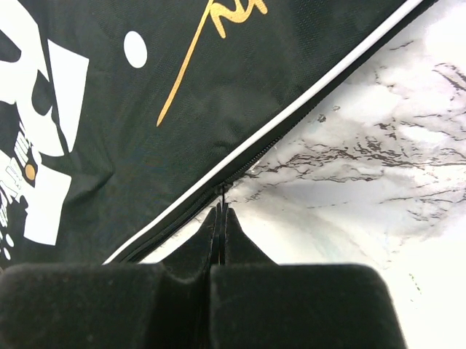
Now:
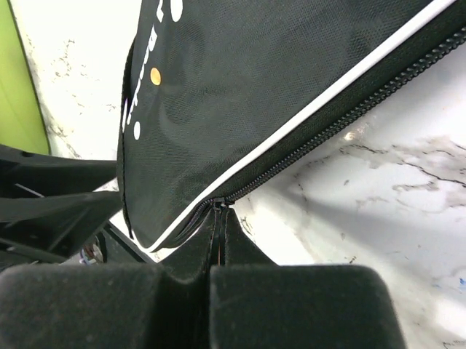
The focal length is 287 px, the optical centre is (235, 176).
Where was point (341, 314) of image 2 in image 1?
on the gripper
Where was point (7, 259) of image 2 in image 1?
out of view
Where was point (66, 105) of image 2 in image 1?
out of view
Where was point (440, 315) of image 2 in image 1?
out of view
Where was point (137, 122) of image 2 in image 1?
hidden
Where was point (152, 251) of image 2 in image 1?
out of view
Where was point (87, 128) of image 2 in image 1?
hidden
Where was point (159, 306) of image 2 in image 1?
on the gripper
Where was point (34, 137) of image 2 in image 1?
out of view
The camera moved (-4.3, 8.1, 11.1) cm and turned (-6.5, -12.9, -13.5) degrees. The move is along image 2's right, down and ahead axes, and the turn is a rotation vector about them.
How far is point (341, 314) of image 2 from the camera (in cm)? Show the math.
Match in image 1: it moves with the camera, so can't triangulate
Depth by eye ≈ 3.0 cm
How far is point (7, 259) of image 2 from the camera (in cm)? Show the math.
Match in image 1: out of view, so can't triangulate
Depth by eye ≈ 22.4 cm
